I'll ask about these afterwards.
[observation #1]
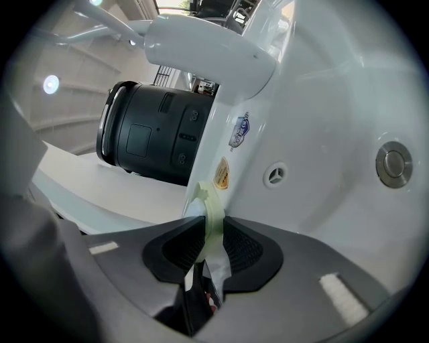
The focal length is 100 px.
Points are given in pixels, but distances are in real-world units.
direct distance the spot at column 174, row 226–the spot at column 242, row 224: 2.3 inches.
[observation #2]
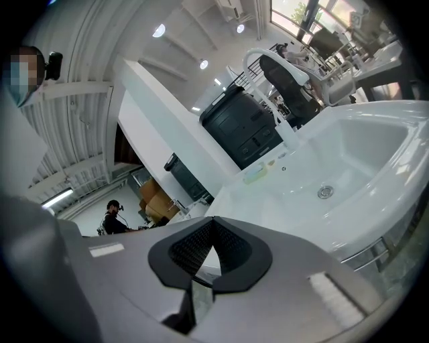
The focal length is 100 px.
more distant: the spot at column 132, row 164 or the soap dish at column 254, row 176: The spot at column 132, row 164.
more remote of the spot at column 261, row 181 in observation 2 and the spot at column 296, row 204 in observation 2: The spot at column 261, row 181 in observation 2.
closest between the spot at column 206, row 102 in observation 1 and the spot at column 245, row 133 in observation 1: The spot at column 245, row 133 in observation 1.
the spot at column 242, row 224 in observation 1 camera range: 3.2 inches.
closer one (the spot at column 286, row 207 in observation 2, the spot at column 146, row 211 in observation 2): The spot at column 286, row 207 in observation 2.
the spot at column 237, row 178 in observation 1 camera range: 3.8 inches.
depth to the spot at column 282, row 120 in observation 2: 12.6 inches.
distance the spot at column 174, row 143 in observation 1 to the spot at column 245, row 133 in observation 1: 17.7 inches.
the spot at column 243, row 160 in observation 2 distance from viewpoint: 32.5 inches.
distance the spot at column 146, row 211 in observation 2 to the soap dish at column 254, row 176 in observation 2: 66.5 inches.
